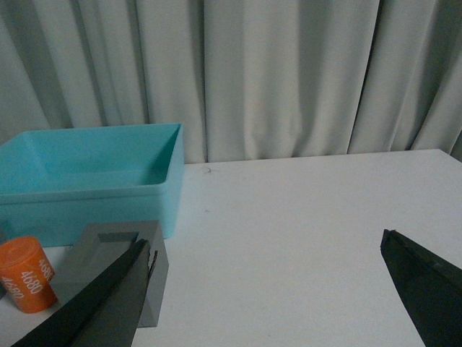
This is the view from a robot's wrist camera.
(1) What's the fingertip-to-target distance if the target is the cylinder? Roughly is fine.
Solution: 32 centimetres
